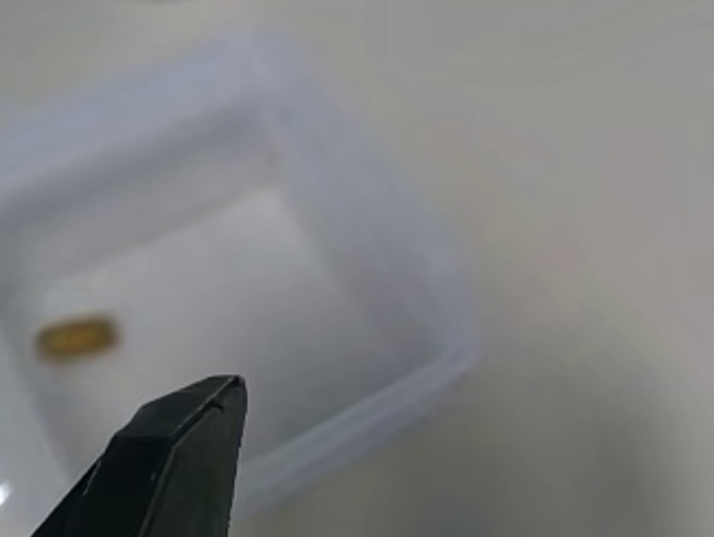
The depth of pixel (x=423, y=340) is 8.7 in.
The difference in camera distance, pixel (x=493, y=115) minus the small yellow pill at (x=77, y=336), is 1.9 in.
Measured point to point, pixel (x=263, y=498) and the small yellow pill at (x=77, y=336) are 2.8 in apart.
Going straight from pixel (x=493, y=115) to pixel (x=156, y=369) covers 5.3 in.
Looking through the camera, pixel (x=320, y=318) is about 9.1 in away.
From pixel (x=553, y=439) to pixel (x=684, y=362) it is 1.6 in.
